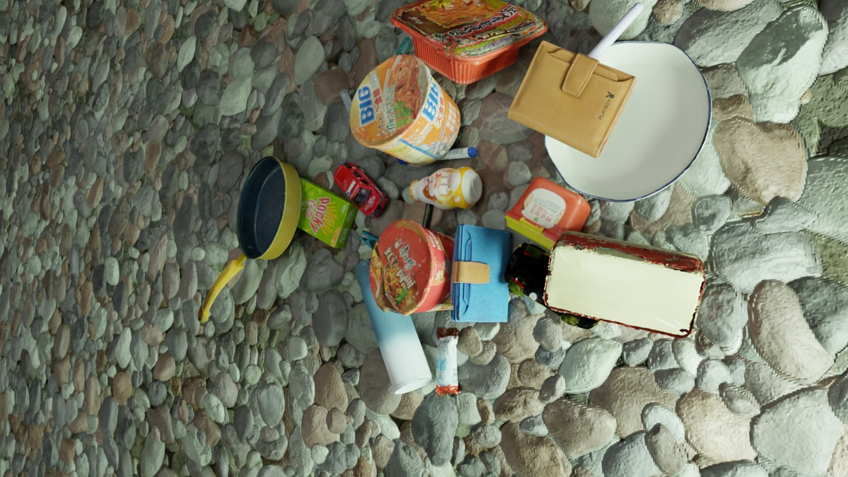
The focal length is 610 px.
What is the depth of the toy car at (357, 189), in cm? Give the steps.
Edges: (338, 167), (382, 211)
Actual size ≈ 10.8 cm
Size in the image = √((382 - 338)² + (211 - 167)²) = 62 px
Depth = focal length × actual size / size in the image = 610 × 10.8 / 62 = 106.3 cm
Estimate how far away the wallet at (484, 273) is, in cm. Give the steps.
Edges: (482, 226), (479, 323)
Actual size ≈ 13.3 cm
Size in the image = √((482 - 479)² + (323 - 226)²) = 97 px
Depth = focal length × actual size / size in the image = 610 × 13.3 / 97 = 83.6 cm
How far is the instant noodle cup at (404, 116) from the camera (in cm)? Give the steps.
Edges: (349, 113), (460, 114)
Actual size ≈ 17.0 cm
Size in the image = √((460 - 349)² + (114 - 113)²) = 111 px
Depth = focal length × actual size / size in the image = 610 × 17.0 / 111 = 93.4 cm
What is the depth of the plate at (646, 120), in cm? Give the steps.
Edges: (678, 47), (579, 193)
Actual size ≈ 22.3 cm
Size in the image = √((678 - 579)² + (193 - 47)²) = 176 px
Depth = focal length × actual size / size in the image = 610 × 22.3 / 176 = 77.3 cm
